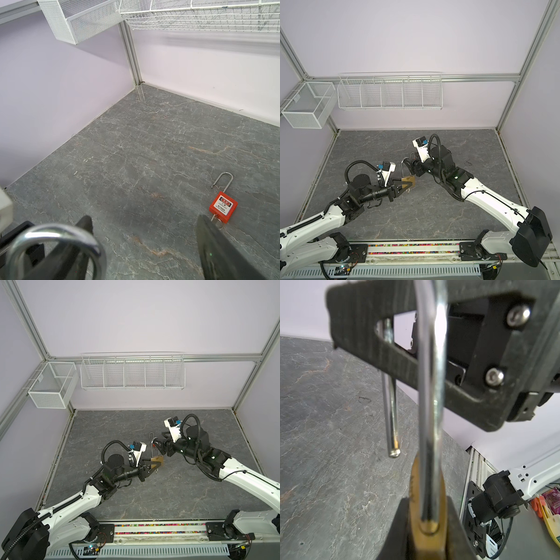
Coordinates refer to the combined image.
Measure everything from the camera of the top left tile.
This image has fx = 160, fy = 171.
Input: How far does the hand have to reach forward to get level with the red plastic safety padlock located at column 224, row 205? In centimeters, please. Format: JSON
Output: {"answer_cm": 16.5}
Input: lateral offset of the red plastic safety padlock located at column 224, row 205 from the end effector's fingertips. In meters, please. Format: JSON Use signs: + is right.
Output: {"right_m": 0.168}
